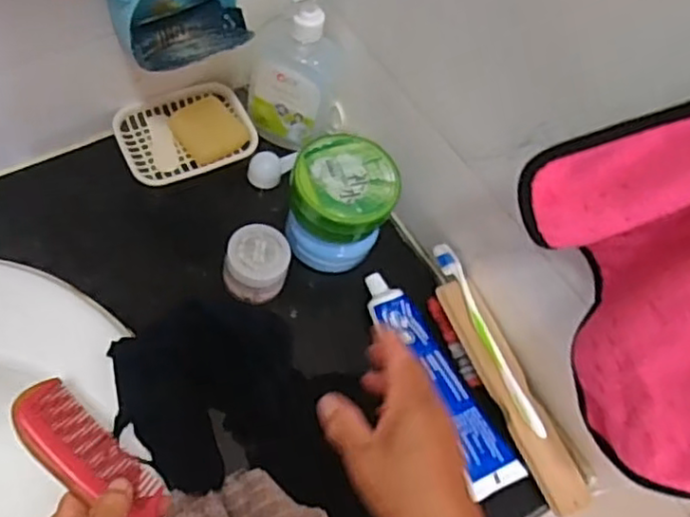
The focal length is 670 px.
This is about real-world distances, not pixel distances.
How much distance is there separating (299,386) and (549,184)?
274mm

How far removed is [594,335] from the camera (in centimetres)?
49.8

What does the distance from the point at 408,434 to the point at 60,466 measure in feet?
0.719

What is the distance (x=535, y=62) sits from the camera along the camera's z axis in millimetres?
501

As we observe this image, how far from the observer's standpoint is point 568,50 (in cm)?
47.6

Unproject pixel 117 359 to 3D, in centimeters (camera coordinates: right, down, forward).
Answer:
(-19.9, 8.8, 56.1)

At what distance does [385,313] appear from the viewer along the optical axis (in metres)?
0.635

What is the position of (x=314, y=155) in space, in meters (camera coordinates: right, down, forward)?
(-0.029, -0.092, 0.599)

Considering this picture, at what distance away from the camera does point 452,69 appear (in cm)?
56.7

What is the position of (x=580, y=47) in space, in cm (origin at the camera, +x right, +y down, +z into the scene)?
(14.7, -13.7, 46.7)

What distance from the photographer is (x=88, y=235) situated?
63.4cm

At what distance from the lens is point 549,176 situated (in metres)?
0.442

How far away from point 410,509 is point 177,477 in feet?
0.713

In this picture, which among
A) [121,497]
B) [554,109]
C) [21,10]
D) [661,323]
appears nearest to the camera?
[121,497]

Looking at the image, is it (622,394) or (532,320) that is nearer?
(622,394)

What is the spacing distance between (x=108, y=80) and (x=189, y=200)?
15.4 centimetres

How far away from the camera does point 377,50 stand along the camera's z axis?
63.1cm

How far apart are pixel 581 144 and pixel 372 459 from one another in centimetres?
22.0

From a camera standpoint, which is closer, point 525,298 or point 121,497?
point 121,497

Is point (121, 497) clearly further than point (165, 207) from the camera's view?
No

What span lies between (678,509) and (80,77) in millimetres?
1448

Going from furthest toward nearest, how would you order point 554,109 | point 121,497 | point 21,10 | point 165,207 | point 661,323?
1. point 165,207
2. point 21,10
3. point 554,109
4. point 661,323
5. point 121,497

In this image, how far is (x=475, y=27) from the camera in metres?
0.531
